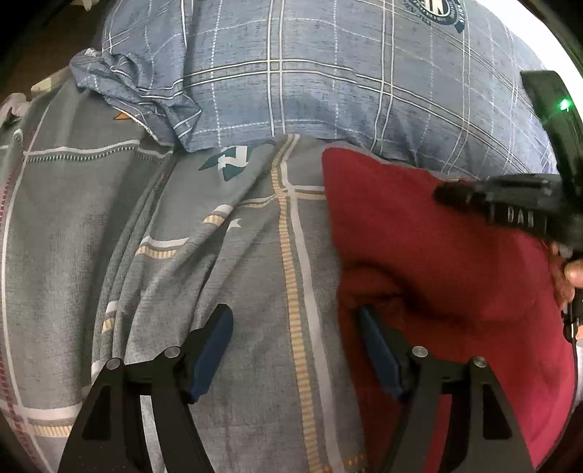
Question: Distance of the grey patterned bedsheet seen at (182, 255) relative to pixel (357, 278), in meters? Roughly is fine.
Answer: Around 0.11 m, point to point.

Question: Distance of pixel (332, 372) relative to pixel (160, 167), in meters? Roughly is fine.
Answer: Around 0.25 m, point to point.

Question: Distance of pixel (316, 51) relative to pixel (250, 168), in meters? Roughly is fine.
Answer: Around 0.18 m, point to point.

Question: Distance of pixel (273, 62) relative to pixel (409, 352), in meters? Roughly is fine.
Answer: Around 0.30 m, point to point.

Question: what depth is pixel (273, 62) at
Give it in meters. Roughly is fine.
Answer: It's roughly 0.20 m from the lens.

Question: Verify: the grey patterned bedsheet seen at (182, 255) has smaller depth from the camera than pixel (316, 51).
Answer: Yes

